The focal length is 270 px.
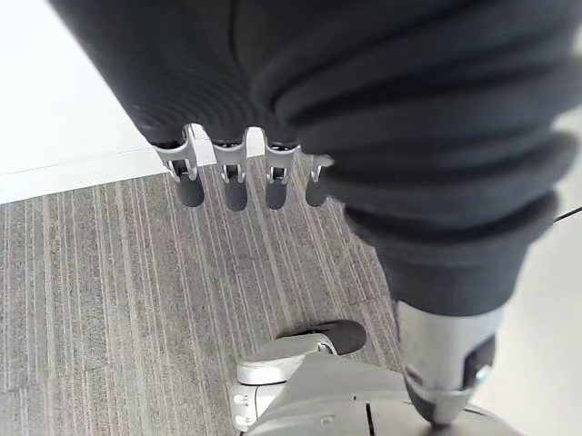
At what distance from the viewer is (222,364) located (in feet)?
1.659

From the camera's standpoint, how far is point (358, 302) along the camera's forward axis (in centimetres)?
57.5

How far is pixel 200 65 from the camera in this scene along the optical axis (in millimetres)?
67

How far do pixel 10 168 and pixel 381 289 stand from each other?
2.835ft

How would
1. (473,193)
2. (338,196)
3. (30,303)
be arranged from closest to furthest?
(473,193) → (338,196) → (30,303)

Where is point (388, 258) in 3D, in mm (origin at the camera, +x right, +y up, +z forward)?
(22, -8, 68)

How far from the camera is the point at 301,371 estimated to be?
0.199 metres

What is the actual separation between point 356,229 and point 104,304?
596mm

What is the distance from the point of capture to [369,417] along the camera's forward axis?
0.112m

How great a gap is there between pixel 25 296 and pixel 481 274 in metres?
0.706

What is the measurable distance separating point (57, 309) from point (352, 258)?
57.1 cm

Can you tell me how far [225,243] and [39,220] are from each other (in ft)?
1.201

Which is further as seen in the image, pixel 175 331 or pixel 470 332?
pixel 175 331

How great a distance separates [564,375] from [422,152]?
406mm

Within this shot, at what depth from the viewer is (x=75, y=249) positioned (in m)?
0.537

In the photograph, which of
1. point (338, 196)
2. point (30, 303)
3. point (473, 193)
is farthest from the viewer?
point (30, 303)

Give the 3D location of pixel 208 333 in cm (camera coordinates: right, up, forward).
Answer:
(-16.9, -20.2, 51.8)

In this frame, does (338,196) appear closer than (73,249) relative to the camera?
Yes

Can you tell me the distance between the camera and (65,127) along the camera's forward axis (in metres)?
0.549

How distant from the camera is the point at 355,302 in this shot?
0.573m

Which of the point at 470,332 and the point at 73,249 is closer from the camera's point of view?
the point at 470,332

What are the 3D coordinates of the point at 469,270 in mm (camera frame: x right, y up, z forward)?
(38, -10, 61)

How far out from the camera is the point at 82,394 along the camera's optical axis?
18.27 inches
